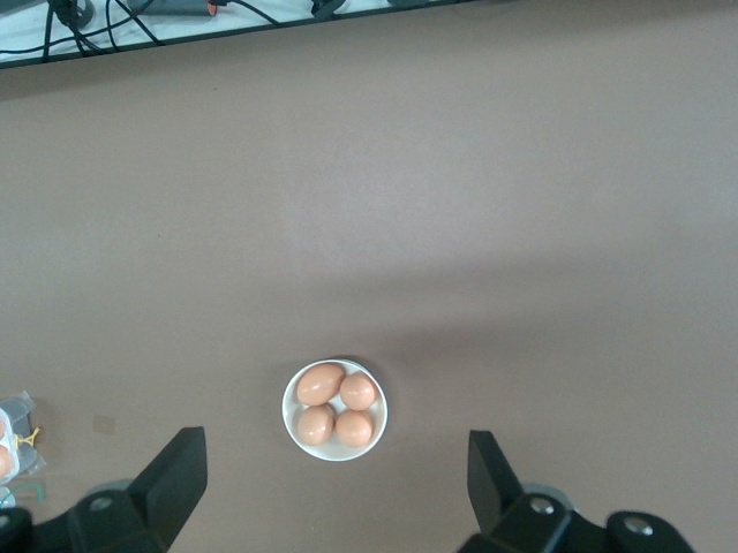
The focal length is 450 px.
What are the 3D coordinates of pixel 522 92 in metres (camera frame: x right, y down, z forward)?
(0.168, -0.207, 0.494)

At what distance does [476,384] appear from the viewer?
1.743 feet

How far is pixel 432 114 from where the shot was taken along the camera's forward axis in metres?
0.51

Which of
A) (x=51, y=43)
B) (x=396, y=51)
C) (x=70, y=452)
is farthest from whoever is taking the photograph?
(x=70, y=452)

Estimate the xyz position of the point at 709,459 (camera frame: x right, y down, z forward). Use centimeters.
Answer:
(39.4, 21.1, 51.6)

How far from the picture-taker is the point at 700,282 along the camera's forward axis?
0.50 m

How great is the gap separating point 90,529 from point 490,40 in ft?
1.78

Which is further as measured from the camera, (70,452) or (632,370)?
(70,452)

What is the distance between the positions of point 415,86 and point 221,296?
33.7 centimetres

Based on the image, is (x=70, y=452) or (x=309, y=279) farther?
(x=70, y=452)

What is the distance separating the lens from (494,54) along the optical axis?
49.3cm

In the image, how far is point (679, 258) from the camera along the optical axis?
497mm

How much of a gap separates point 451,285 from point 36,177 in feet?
1.74

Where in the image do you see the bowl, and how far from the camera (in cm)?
[290, 406], 51.8 cm

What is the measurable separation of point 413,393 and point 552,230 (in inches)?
9.85

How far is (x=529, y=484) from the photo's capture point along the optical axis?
0.54 meters

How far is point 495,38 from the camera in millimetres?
491

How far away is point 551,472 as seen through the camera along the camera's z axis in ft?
1.75
